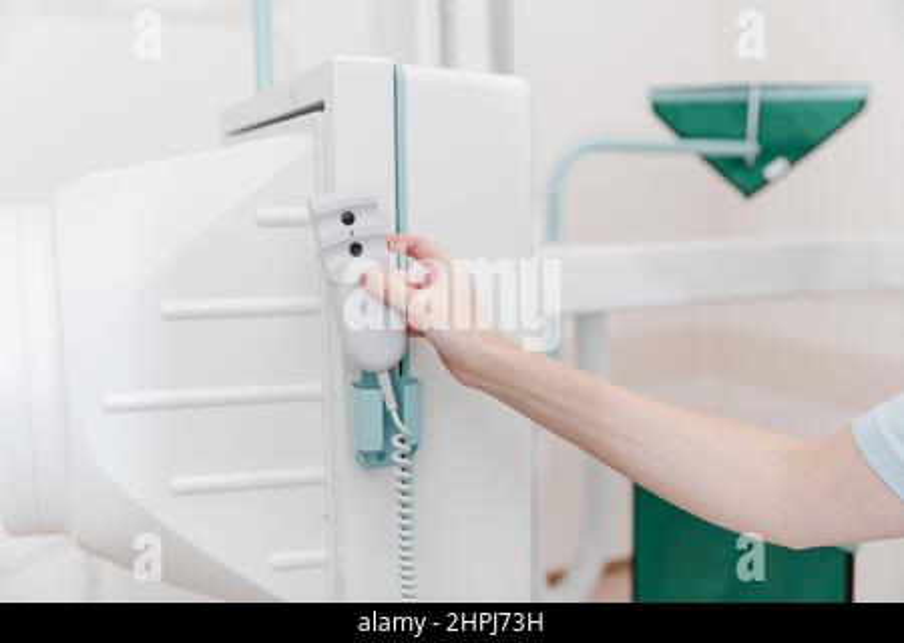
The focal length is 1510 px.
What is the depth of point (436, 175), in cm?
132.5
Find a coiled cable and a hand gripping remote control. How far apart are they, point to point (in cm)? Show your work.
Coiled cable: pixel (402, 495), depth ≈ 133.8 cm
Hand gripping remote control: pixel (344, 272), depth ≈ 126.5 cm
Difference across the image ≈ 20.1 cm
Depth difference = 133.8 - 126.5 = 7.3 cm
Straight-line distance = √(difference across the image² + depth difference²) = √(20.1² + 7.3²) = 21.4 cm
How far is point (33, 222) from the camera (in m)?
1.323
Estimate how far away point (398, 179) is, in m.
1.311
